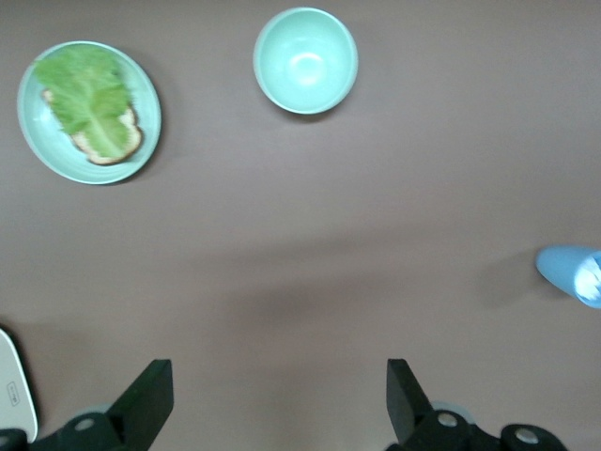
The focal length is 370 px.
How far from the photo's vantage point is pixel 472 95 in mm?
542

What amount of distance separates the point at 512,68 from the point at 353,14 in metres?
0.249

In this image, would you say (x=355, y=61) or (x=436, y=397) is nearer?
(x=355, y=61)

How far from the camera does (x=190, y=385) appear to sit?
0.619 meters

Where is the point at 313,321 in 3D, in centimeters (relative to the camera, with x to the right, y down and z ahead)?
(1.6, 15.2, 60.2)

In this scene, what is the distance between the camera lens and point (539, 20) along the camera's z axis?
1.721 feet

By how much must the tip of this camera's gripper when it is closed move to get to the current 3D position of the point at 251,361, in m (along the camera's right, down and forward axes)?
(-0.078, 0.160, 0.448)

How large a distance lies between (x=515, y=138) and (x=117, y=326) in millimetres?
701

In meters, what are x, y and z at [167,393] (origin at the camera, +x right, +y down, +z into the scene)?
(-0.055, 0.066, 0.147)

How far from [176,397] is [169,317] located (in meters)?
0.148

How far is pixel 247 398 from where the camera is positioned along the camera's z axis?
625mm

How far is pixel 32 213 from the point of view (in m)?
0.565

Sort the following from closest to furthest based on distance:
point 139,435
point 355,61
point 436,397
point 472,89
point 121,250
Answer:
point 139,435, point 355,61, point 472,89, point 121,250, point 436,397

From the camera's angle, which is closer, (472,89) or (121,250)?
(472,89)

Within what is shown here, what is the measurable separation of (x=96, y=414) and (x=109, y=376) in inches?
23.77

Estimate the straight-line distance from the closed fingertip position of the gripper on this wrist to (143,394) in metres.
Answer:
0.061

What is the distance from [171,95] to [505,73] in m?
0.498

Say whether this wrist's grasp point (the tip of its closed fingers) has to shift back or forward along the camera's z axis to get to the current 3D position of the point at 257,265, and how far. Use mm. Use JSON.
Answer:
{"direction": "forward", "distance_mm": 420}

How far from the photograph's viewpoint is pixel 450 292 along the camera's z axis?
0.596 meters

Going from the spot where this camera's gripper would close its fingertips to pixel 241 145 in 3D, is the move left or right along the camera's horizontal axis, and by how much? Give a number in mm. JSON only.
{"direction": "left", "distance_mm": 83}

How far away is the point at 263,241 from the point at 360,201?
0.165 metres

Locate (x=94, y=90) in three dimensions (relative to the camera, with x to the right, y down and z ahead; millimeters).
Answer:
(-291, -193, 502)

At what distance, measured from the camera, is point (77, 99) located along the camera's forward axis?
50.5 centimetres

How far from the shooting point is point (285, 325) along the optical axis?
1.976 ft

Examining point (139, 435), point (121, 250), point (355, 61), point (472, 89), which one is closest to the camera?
point (139, 435)

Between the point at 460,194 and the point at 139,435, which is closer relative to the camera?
the point at 139,435

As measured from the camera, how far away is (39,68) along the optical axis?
0.499 metres
